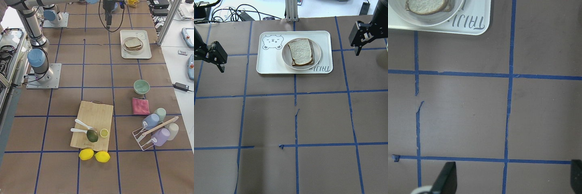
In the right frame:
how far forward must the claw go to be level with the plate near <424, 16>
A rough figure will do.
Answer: 0.32 metres
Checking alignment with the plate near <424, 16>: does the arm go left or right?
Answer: left
